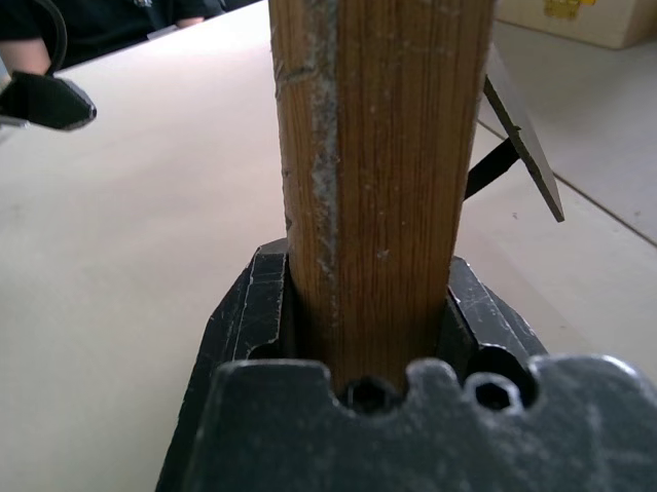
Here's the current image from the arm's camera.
Camera-to-surface at (524, 440) range? Answer in a sentence. Answer: That's 4.9 cm.
From this vantage point, how far off is the surface at (607, 300)? Tell me briefly. Answer: Depth: 18.4 cm.
What's farther from the viewpoint: the surface at (218, 452) or the surface at (396, 355)? Answer in a sentence. Answer: The surface at (396, 355) is deeper.
The surface at (524, 440) and the surface at (218, 452): distance? Tell me briefly. Answer: 3.7 cm or so.
Quick check: how far is the surface at (607, 300) from the surface at (320, 138)? Tell me briefly. Answer: approx 18.2 cm
